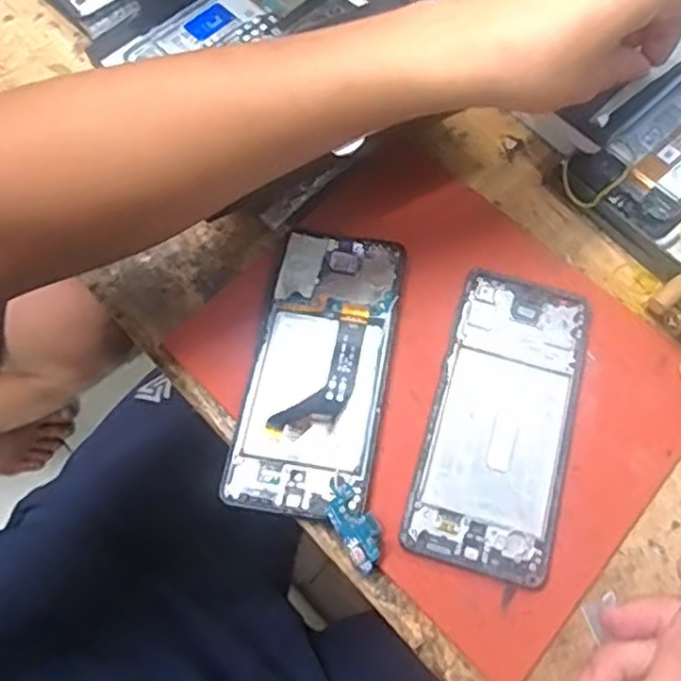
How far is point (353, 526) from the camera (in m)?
0.35
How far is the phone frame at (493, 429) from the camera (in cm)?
39.1
